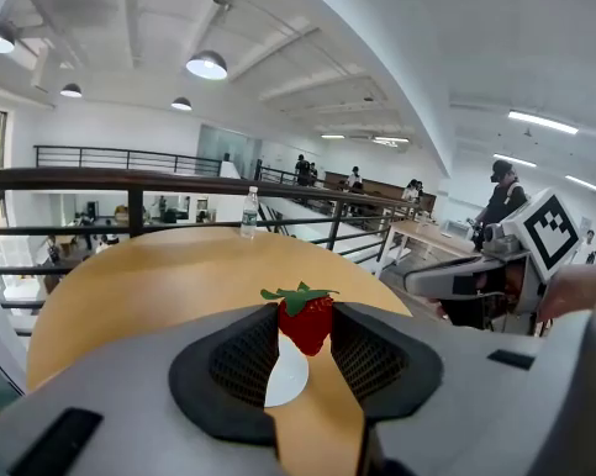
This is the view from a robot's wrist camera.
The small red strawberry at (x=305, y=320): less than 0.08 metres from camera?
No
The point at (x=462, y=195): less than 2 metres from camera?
No
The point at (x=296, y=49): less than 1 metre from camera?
No
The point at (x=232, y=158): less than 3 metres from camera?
No
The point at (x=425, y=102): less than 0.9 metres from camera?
No
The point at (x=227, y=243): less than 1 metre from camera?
Yes
